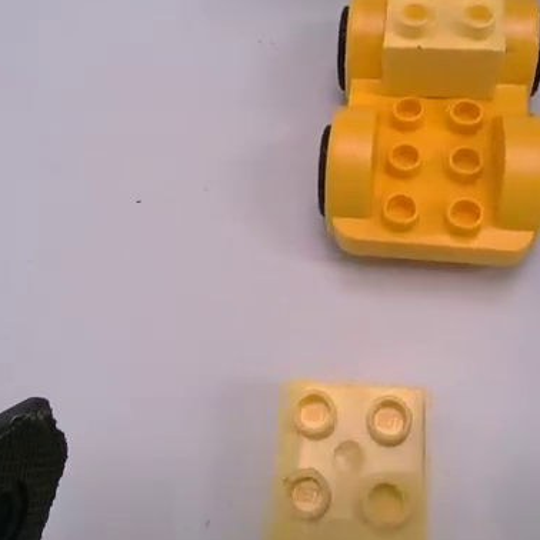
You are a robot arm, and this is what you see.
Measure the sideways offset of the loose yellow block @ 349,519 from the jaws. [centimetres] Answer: right: 0.4
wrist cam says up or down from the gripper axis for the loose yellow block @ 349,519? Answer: down
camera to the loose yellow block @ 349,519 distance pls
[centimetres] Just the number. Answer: 11.2
